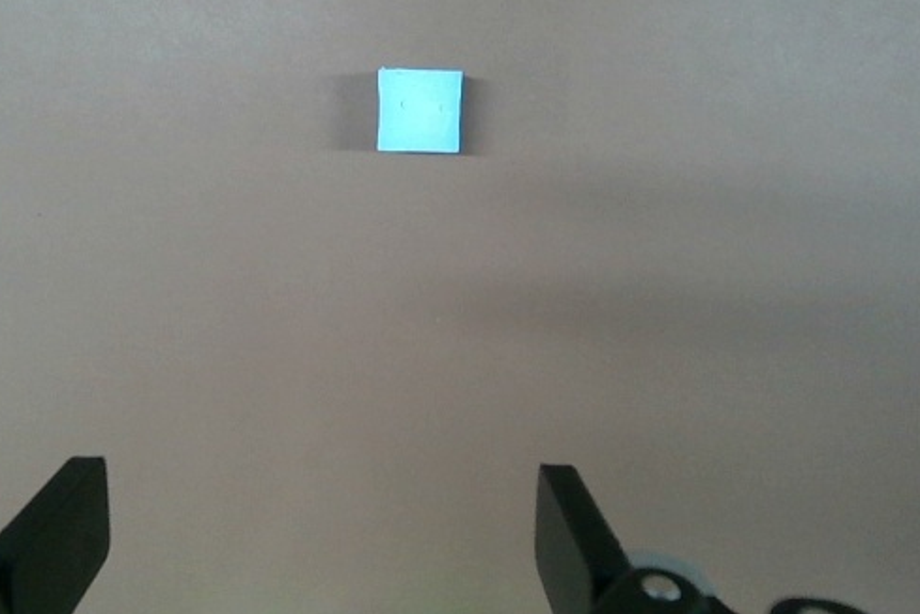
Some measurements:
Q1. Set the gripper width for the light blue block at pixel (x=420, y=98): how wide is it?
A1. 0.059 metres.

Q2. Say the depth of the light blue block at pixel (x=420, y=98).
A2. 0.535 metres.

